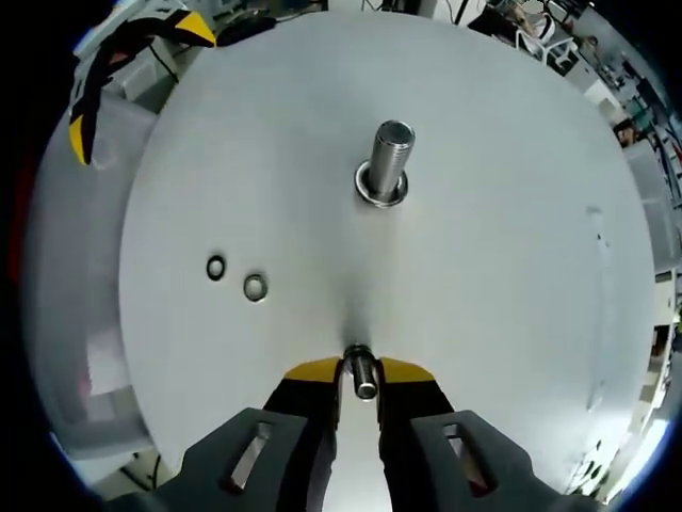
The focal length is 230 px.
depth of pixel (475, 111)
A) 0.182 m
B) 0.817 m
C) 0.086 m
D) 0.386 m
A)
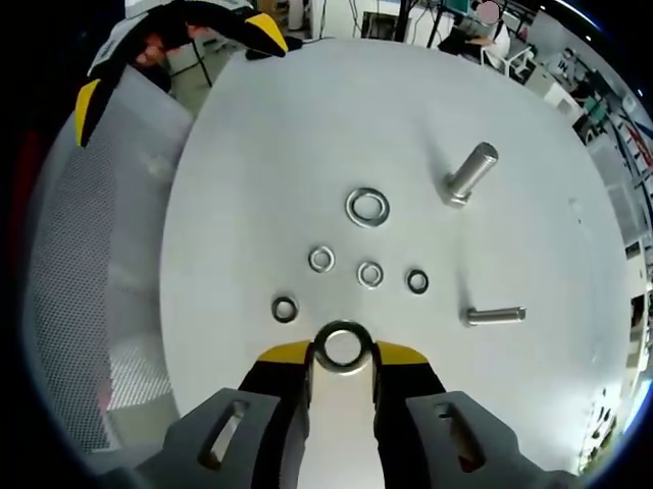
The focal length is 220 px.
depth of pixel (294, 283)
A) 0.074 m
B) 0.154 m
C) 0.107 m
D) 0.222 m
B)
